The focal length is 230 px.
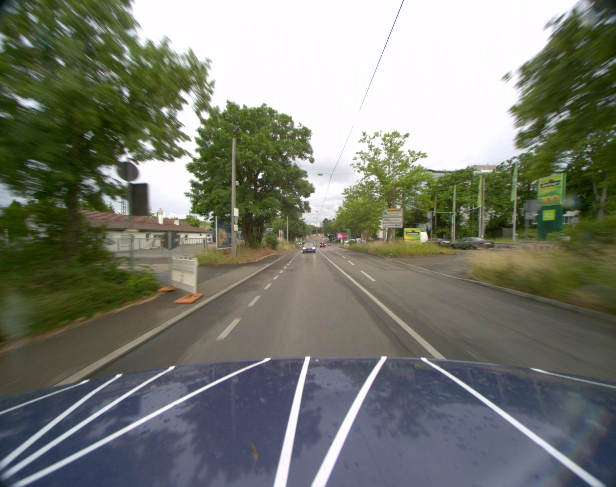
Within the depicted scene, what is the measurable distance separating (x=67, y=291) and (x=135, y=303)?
1.33 metres

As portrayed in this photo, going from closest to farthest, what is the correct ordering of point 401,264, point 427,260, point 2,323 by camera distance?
point 2,323
point 401,264
point 427,260

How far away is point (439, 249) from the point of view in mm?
19749

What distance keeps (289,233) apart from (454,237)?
143 ft

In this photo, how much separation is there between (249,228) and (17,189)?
18483mm

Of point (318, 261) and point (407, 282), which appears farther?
point (318, 261)

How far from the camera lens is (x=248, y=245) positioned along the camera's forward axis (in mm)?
23194

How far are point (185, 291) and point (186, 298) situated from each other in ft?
0.89

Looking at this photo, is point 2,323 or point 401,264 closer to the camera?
point 2,323

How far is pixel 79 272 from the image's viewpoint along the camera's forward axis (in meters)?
6.17

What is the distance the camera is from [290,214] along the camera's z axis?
22.7m

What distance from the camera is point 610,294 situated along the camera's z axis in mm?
4405

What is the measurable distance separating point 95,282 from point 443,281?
37.6 ft

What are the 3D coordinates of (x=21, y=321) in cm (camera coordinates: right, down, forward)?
(-485, 132, 383)

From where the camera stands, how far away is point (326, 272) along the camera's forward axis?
11826mm

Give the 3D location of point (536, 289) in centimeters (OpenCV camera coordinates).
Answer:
(587, 117, 579)

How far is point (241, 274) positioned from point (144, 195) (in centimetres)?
605

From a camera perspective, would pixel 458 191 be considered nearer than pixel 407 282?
No

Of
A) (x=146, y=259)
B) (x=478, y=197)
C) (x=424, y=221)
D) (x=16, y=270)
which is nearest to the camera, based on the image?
(x=16, y=270)

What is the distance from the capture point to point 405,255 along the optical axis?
64.7 feet

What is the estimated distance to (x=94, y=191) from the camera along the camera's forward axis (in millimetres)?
7687

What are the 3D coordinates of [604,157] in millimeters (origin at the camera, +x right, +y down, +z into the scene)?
(7382, -2124, 5613)

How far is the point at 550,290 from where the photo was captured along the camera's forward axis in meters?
5.49
